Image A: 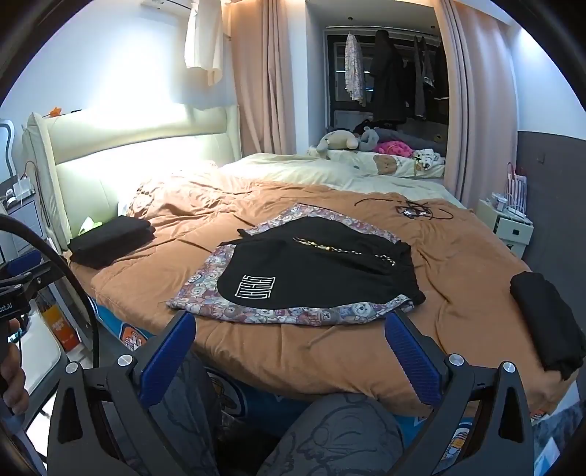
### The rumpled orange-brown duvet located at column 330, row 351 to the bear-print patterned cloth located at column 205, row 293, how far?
Just about 25.2cm.

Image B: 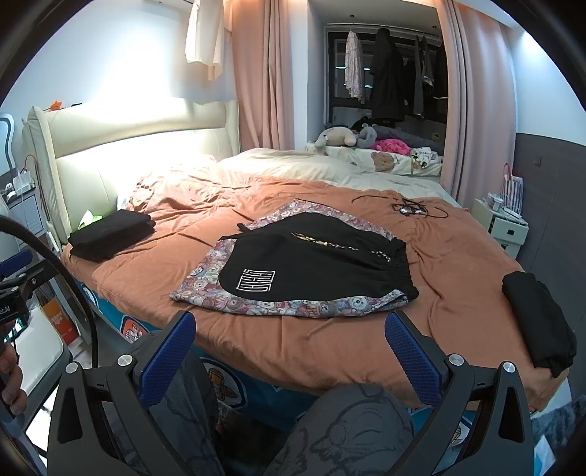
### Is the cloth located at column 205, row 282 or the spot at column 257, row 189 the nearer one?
the cloth located at column 205, row 282

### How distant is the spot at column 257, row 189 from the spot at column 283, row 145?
Approximately 80.5cm.

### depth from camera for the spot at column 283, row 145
164.9cm, roughly.

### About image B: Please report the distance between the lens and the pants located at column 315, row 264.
50.0cm, roughly.

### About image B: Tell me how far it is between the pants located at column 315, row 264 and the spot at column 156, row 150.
Around 117.2cm.

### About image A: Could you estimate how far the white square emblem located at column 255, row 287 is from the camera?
About 42.9cm.

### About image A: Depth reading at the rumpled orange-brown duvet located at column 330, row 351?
Roughly 30.4cm from the viewpoint.

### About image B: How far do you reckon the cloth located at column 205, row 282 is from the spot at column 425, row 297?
Estimated: 45.4cm.

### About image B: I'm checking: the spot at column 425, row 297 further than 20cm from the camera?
yep

